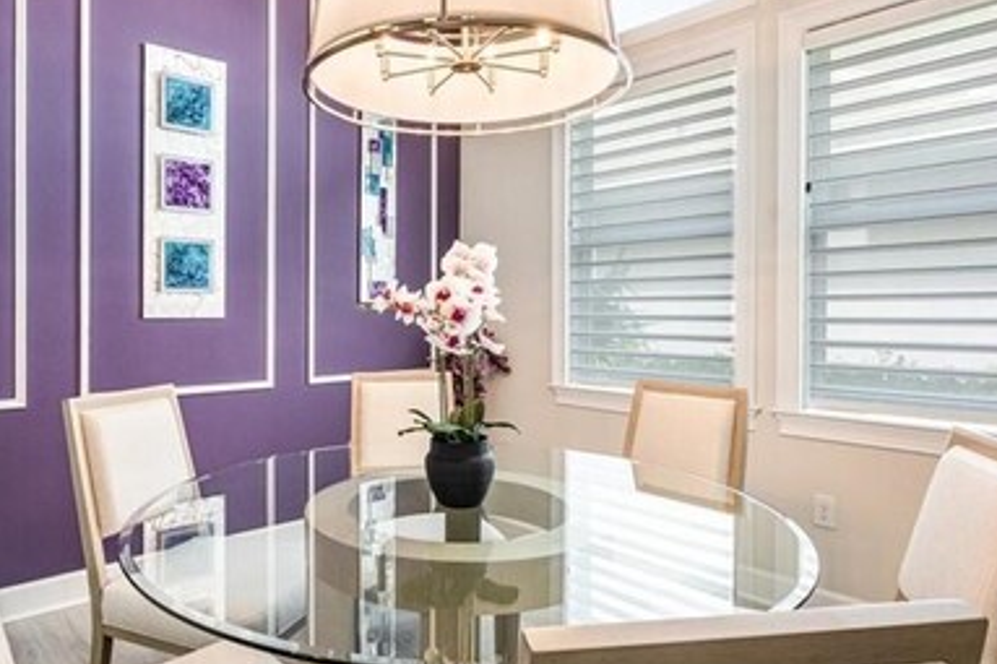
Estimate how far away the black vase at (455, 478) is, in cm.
175.2
